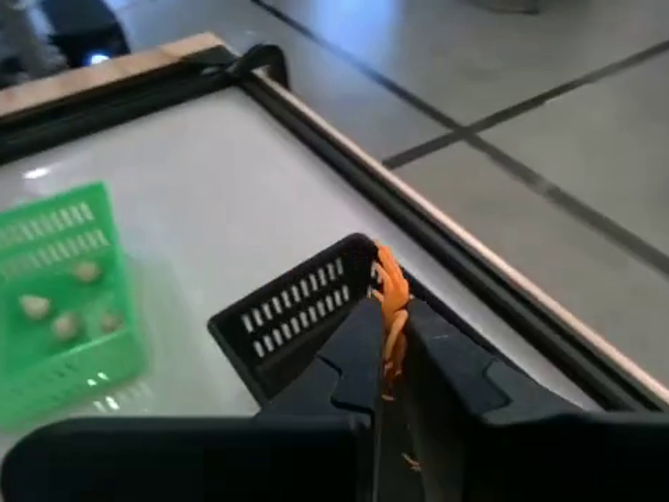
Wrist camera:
Camera distance of the thin orange trinket @ 388,299? Report lengths in centimetres. Answer in JSON. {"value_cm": 10.7}
Tell me which of pixel 298,46 and pixel 287,405 is more distant from the lens. Answer in JSON. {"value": "pixel 298,46"}
Where along the depth axis is pixel 351,148, counting from the camera? Report lengths in centimetres. Answer in JSON. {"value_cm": 43.0}
What's the distance to pixel 519,46 from the camera position? Report lengths in centimetres. Answer in JSON. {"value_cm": 238.9}
